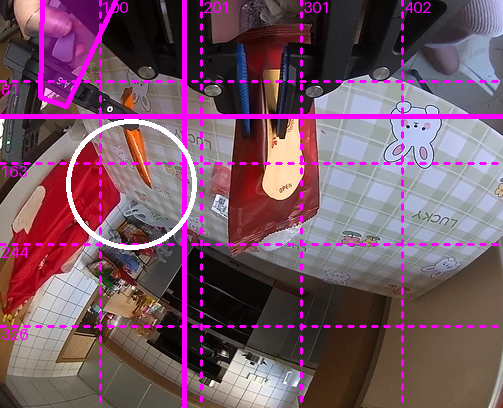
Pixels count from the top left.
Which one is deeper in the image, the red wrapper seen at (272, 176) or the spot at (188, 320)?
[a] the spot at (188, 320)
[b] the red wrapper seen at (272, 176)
[a]
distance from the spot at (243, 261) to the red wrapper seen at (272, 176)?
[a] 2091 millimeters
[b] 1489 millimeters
[a]
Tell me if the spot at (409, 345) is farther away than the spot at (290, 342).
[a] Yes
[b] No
[b]
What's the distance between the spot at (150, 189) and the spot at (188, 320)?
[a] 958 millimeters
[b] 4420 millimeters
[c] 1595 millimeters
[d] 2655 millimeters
[c]
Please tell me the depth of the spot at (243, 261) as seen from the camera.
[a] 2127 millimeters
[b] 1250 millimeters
[a]
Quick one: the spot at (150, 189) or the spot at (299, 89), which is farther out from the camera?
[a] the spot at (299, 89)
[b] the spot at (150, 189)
[b]
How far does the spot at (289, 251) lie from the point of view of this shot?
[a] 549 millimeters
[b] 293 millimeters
[a]
